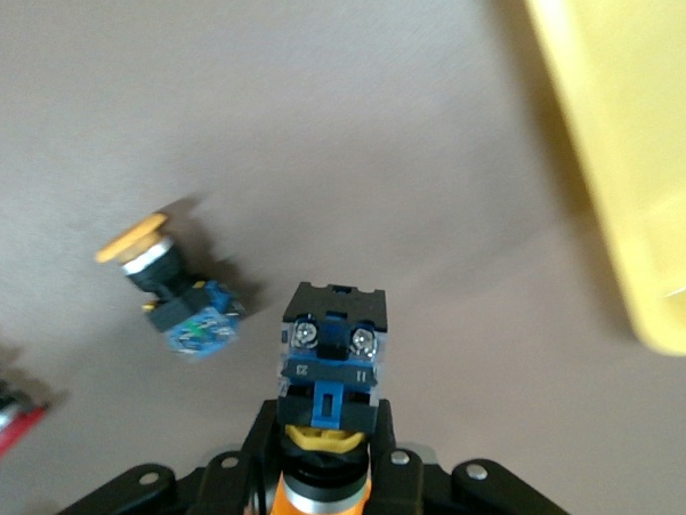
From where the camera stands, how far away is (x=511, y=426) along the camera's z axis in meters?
0.295

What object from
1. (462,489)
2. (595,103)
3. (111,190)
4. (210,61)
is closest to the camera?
(462,489)

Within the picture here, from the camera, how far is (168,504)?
0.107m

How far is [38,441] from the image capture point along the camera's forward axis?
11.72 inches

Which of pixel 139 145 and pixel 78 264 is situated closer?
pixel 139 145

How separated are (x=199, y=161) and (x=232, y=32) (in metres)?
0.065

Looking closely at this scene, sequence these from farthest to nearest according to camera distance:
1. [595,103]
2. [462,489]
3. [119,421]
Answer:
[119,421] > [595,103] > [462,489]

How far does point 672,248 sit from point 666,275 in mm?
17

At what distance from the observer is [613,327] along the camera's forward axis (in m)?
0.268

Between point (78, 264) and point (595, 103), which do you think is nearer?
point (595, 103)

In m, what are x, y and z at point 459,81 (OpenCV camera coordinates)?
(0.058, -0.088, 0.219)

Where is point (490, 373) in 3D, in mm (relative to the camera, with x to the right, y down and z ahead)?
(95, 75, 280)

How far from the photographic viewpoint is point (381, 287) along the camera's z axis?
0.850 ft

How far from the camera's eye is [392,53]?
21.5 cm

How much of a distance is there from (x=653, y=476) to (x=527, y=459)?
0.318 feet

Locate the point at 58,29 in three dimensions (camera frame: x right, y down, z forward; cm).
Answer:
(-13.4, -10.8, 21.2)

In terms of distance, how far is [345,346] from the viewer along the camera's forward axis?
125 mm

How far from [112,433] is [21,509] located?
101mm

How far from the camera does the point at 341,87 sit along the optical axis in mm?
221

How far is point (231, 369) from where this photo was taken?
0.915ft

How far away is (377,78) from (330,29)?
32mm

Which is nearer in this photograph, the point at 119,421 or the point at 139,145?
the point at 139,145
